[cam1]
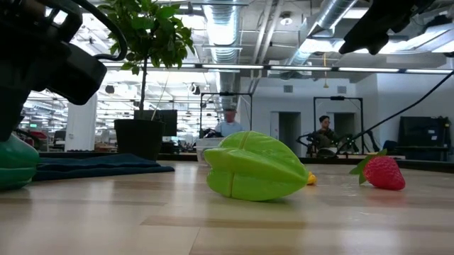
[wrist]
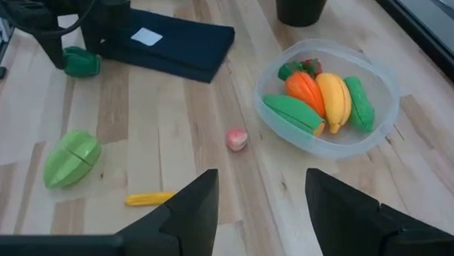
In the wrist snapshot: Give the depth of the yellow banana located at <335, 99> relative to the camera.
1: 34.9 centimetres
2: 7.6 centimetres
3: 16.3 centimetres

1

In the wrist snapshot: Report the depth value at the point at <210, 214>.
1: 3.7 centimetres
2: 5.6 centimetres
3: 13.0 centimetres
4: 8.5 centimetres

4

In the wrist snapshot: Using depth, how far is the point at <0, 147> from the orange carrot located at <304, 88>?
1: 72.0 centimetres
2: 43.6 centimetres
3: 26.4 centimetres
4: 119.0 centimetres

2

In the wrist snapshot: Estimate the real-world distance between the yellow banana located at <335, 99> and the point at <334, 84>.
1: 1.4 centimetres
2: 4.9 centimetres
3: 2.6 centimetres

3

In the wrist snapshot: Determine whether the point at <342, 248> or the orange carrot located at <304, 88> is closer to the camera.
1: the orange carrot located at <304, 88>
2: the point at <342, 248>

2

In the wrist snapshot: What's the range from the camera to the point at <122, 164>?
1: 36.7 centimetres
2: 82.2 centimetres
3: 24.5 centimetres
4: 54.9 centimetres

1

